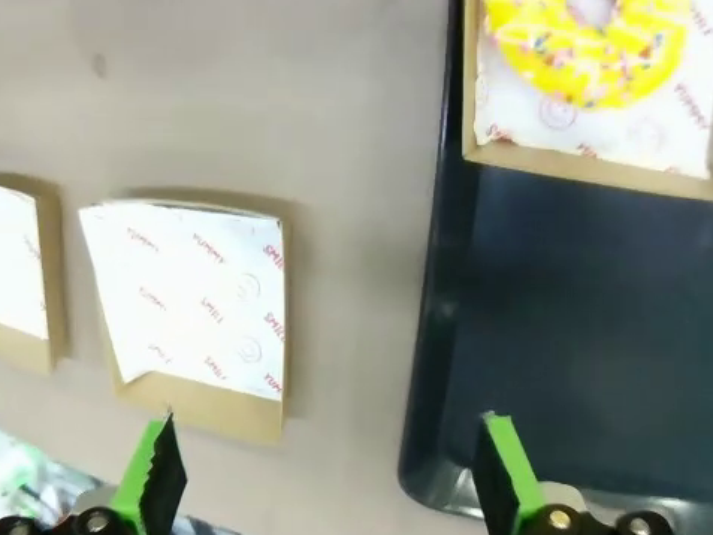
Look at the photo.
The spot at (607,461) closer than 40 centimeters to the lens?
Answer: Yes
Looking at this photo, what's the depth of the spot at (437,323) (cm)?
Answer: ~27.7 centimeters
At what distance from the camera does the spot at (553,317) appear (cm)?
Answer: ~27.6 centimeters
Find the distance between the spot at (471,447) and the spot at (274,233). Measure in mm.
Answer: ~173 millimeters
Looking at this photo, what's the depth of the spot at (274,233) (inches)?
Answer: ~11.9 inches
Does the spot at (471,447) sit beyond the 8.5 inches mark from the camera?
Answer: Yes
